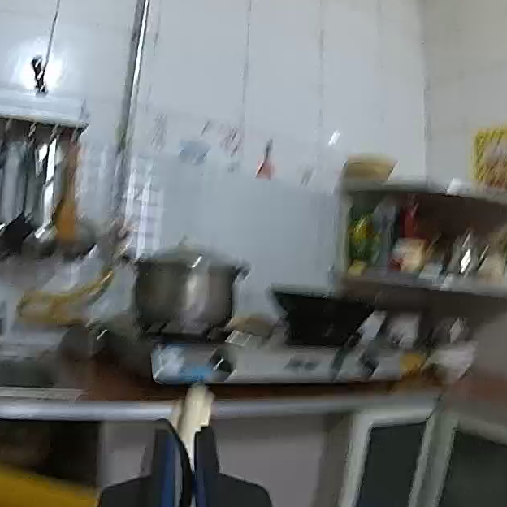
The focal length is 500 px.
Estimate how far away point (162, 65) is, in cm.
143.1
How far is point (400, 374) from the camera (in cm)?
122.1
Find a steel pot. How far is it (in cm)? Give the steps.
Pixel: (185, 285)
Edge pixels: (135, 283), (235, 293)
Apparent span = √((235 − 135)² + (293 − 283)²) = 100 px
Actual span ≈ 23.0 cm
Distance from the camera = focal length × actual span ÷ apparent span = 500 × 23.0 ÷ 100 = 115.0 cm
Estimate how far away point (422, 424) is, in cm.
120.0
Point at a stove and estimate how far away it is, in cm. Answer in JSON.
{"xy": [162, 358], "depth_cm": 96.2}
